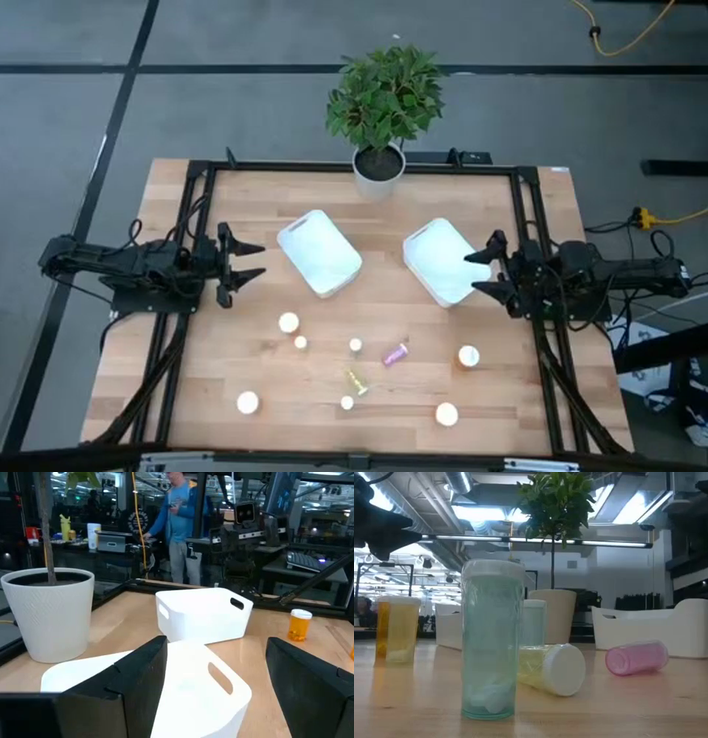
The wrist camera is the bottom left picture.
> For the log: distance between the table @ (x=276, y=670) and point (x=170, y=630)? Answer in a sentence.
The distance of the table @ (x=276, y=670) from point (x=170, y=630) is about 0.418 meters.
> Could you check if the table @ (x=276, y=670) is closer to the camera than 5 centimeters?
No
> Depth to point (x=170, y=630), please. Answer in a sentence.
Point (x=170, y=630) has a depth from the camera of 0.506 meters.
